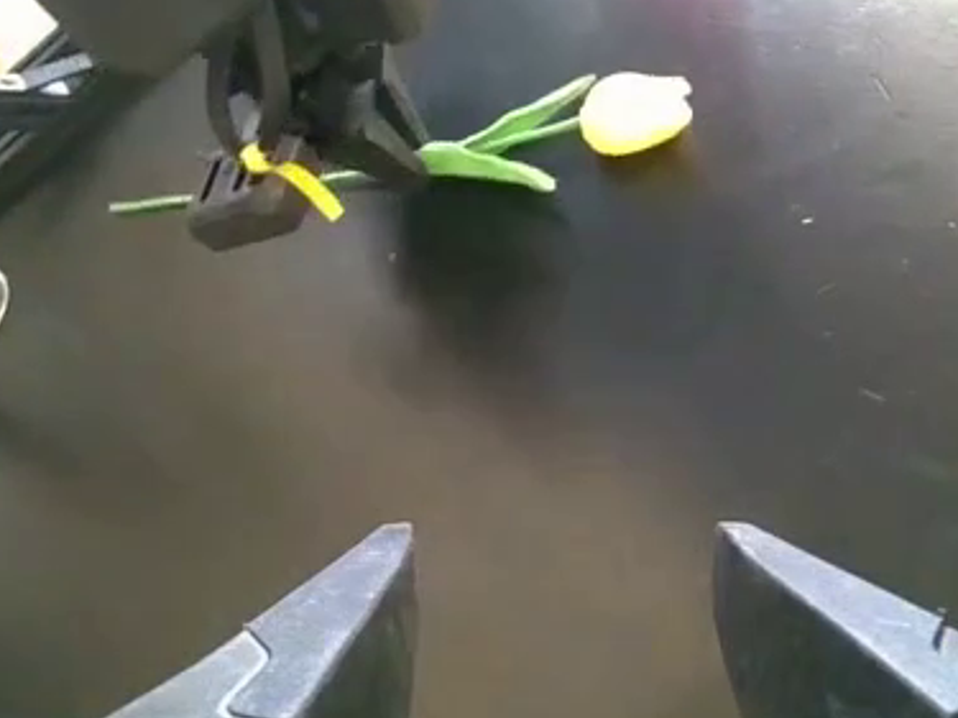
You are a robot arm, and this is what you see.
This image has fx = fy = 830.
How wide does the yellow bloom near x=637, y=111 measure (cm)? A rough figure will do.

About 5 cm.

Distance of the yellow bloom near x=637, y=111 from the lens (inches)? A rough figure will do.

About 15 in.

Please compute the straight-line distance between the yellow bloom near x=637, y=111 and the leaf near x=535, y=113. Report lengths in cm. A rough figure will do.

About 6 cm.

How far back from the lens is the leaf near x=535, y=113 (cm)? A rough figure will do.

About 40 cm.

